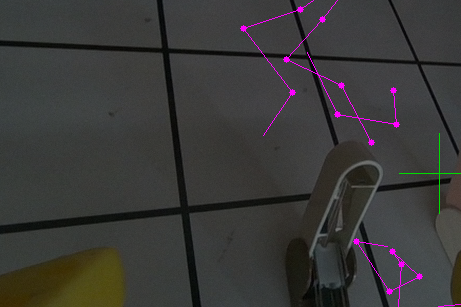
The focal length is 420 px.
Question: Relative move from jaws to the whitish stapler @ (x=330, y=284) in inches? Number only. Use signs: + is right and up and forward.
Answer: [0.8, -3.4, 2.9]

